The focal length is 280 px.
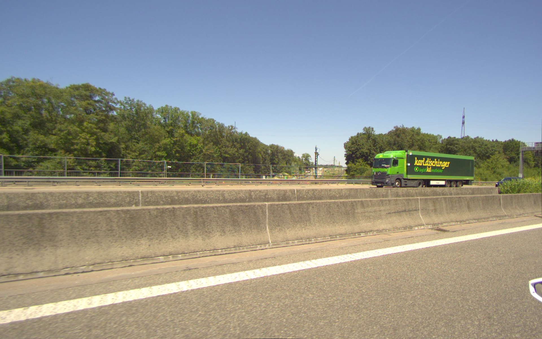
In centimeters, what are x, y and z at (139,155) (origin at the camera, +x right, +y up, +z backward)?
(-3685, 428, -7645)

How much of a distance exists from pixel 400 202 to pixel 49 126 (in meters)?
64.4

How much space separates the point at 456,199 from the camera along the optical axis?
9245mm

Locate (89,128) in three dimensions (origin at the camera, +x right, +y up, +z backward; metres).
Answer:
(-37.32, 8.46, -56.45)

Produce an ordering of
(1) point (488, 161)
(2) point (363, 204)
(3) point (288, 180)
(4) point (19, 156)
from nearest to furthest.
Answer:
(2) point (363, 204) < (3) point (288, 180) < (4) point (19, 156) < (1) point (488, 161)

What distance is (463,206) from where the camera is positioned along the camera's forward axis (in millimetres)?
9397

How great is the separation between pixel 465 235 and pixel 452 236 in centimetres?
46

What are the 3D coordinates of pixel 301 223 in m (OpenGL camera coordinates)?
(0.62, -1.07, -6.03)

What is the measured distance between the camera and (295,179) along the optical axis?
31.0 m

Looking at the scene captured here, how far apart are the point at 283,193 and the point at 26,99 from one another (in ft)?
199

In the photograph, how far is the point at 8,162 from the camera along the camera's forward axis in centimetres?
4677

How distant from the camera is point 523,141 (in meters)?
59.9

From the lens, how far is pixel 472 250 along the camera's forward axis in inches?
214

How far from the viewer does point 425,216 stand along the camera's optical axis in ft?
26.8

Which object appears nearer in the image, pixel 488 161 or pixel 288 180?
pixel 288 180

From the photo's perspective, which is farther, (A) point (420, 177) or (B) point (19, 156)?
(B) point (19, 156)

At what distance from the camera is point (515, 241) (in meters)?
6.26

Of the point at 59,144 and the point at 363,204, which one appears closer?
the point at 363,204

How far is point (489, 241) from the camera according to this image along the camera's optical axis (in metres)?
6.15

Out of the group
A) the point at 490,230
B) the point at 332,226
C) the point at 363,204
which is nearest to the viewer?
the point at 332,226

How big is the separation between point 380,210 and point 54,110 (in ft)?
207

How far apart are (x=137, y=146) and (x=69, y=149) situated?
20577 millimetres

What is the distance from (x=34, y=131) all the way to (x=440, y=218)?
65.5 metres
